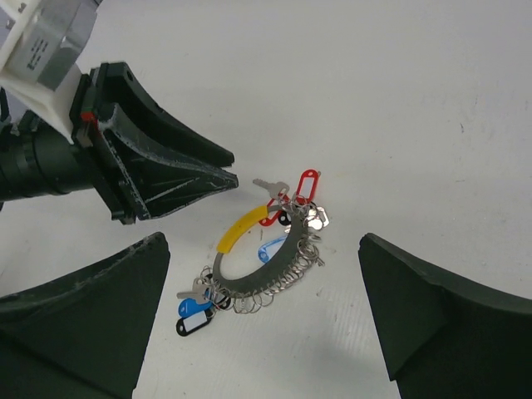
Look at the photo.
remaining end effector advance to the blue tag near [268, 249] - 4.6 in
